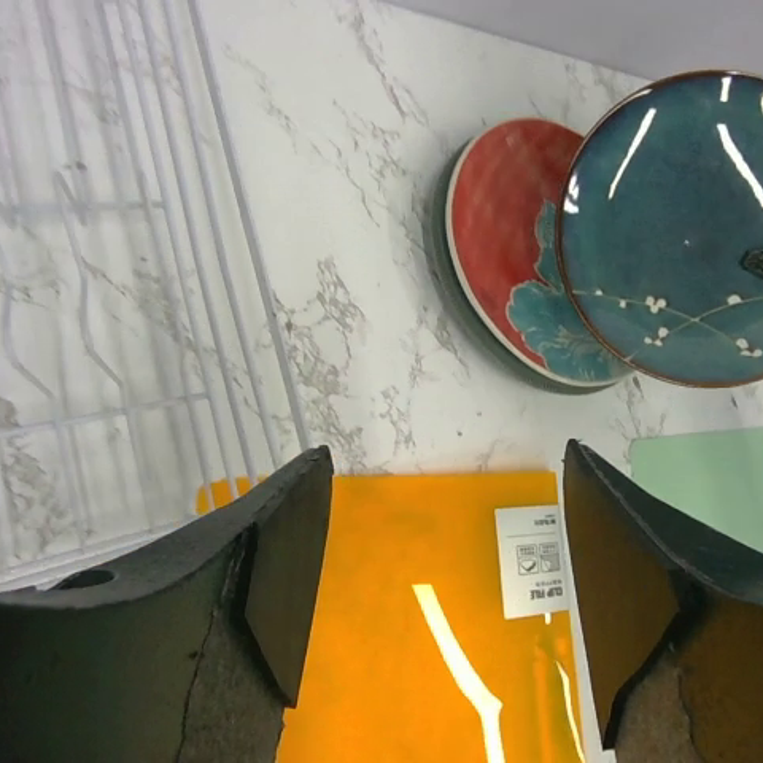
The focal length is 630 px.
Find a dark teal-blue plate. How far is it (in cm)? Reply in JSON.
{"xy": [717, 166], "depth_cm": 44.2}
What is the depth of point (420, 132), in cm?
47.5
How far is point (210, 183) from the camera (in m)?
0.384
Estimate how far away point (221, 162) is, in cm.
39.2
